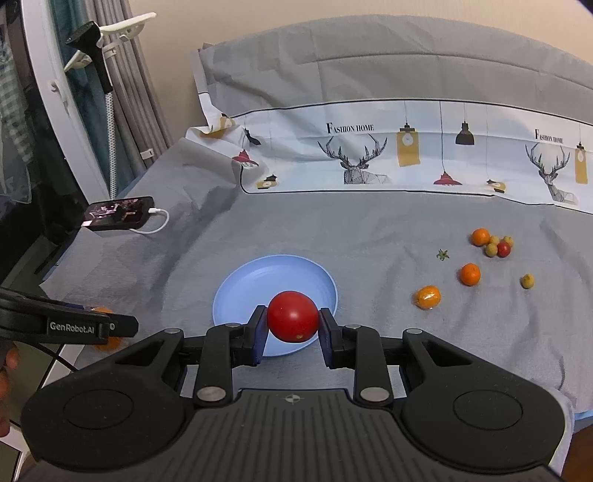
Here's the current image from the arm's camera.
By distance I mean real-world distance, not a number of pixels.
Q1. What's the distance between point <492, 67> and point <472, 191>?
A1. Approximately 372 mm.

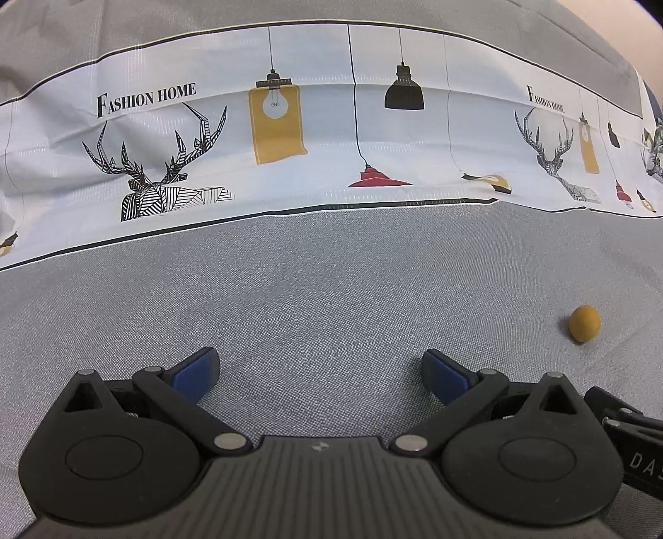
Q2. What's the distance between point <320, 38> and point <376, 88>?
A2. Approximately 99 mm.

